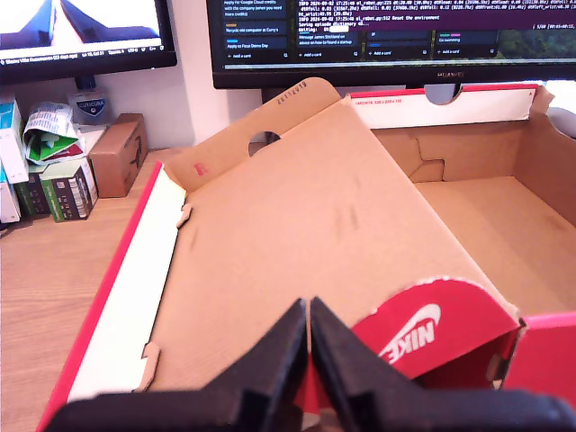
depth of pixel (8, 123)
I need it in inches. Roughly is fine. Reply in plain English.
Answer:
In camera coordinates, pixel (8, 123) has a depth of 15 inches.
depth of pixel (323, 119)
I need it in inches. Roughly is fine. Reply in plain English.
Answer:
In camera coordinates, pixel (323, 119) has a depth of 16 inches.
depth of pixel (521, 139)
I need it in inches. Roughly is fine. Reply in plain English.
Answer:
In camera coordinates, pixel (521, 139) has a depth of 19 inches.
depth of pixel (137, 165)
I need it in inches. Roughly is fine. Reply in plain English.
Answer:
In camera coordinates, pixel (137, 165) has a depth of 20 inches.
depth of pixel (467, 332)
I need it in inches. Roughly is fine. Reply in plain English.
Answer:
In camera coordinates, pixel (467, 332) has a depth of 6 inches.
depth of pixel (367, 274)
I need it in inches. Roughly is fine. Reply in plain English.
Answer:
In camera coordinates, pixel (367, 274) has a depth of 8 inches.
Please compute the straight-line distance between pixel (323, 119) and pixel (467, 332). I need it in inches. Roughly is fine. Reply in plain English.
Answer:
Pixel (467, 332) lies at a distance from pixel (323, 119) of about 12 inches.
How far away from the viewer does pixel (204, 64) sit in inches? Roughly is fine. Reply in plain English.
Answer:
The scene depth at pixel (204, 64) is 22 inches.
